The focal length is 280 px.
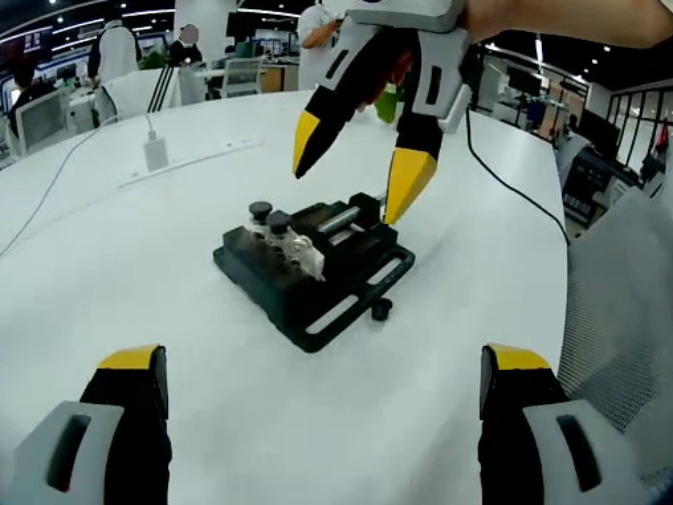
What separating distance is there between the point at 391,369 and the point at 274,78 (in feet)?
16.266

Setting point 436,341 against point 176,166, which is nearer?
point 436,341

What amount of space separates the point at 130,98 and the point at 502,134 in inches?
59.36

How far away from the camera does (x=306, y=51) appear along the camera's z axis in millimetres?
1407

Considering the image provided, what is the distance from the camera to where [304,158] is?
0.184 m

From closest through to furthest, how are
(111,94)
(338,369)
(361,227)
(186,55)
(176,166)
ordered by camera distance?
(338,369) → (361,227) → (176,166) → (111,94) → (186,55)

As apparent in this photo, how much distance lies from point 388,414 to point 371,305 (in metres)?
0.091

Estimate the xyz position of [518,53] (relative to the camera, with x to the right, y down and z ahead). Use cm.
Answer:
(379.3, -384.4, 365.6)

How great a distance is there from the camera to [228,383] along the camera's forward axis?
0.520 feet

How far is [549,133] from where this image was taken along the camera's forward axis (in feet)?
11.078

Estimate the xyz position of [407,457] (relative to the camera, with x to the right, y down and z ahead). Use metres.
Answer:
(0.045, 0.125, 0.133)

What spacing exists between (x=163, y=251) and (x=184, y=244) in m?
0.024

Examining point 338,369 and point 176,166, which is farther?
point 176,166

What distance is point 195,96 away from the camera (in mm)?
915

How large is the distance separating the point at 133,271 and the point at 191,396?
0.145 metres

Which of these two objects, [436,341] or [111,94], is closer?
[436,341]

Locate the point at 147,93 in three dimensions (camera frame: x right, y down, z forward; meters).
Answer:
(-0.701, -0.583, 0.742)

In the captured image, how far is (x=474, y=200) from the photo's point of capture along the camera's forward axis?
41.4cm

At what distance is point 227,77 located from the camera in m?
2.396

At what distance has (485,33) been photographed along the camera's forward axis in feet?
0.424

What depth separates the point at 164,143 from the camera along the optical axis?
366 mm

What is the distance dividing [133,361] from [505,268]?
1.121ft

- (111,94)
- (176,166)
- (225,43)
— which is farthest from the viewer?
(225,43)
